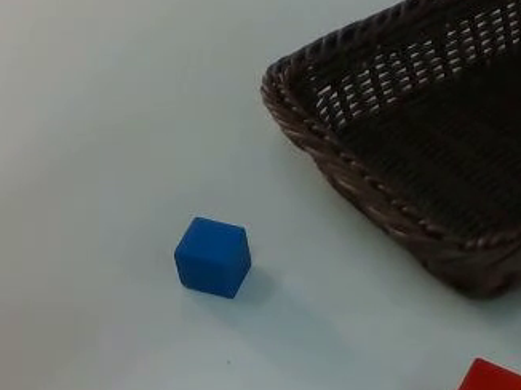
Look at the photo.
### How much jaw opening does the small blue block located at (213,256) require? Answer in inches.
~1.6 in

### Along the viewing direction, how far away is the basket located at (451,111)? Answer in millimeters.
~588 mm

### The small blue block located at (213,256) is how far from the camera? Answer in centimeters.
~49.4 cm

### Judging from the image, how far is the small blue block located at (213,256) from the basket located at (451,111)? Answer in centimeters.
~18.6 cm

